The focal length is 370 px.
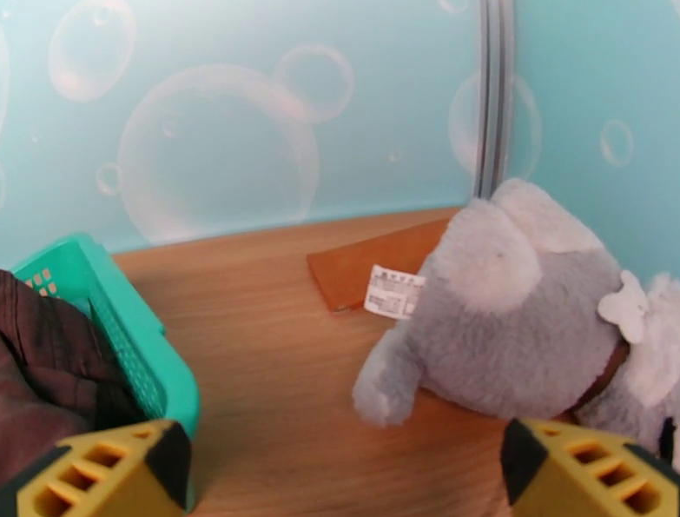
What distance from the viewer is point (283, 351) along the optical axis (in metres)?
0.279

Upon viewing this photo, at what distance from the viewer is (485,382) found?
0.168m

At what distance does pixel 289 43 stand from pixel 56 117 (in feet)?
1.137

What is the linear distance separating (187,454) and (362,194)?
1.454 ft

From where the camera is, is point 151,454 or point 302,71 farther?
point 302,71

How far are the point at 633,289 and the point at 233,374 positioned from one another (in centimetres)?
28.0

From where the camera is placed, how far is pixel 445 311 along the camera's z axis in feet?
0.579

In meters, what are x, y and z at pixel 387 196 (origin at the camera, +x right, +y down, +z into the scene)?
(0.067, -0.087, 0.508)

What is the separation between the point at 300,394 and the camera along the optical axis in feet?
0.793

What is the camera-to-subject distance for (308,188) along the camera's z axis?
485 millimetres

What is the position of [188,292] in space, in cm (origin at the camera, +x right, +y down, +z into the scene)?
(-15.5, 3.4, 35.0)

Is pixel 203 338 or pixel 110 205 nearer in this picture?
pixel 203 338

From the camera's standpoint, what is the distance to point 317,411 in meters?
0.229

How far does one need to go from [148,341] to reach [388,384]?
12.0cm

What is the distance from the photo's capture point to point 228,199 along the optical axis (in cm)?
47.2

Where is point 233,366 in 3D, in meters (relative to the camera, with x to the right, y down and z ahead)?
(-0.083, 0.083, 0.267)

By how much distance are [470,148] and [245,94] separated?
31.8 centimetres

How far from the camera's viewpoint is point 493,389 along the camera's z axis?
0.167m

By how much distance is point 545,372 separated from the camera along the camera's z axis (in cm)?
15.7

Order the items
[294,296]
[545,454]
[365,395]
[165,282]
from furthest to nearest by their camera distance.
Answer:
[165,282] → [294,296] → [365,395] → [545,454]

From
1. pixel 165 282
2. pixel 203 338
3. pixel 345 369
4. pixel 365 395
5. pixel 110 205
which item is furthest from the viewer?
pixel 110 205

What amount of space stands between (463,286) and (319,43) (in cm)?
35.8

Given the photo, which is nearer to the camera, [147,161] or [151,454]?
[151,454]
